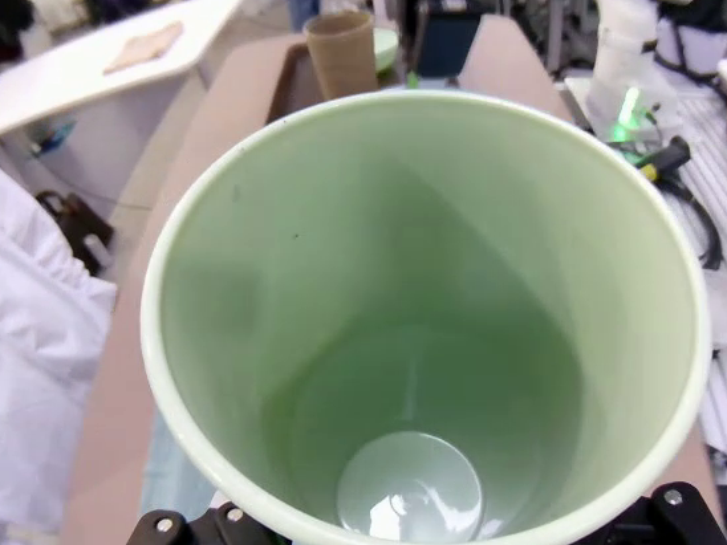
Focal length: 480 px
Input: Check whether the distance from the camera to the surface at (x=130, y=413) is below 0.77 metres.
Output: Yes
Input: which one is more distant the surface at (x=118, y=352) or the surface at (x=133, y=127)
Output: The surface at (x=133, y=127)
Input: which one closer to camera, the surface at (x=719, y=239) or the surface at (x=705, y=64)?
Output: The surface at (x=719, y=239)
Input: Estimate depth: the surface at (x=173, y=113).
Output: 2.65 metres
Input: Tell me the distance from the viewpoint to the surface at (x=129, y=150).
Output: 2.47 metres
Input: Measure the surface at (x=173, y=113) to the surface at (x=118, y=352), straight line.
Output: 2.56 metres
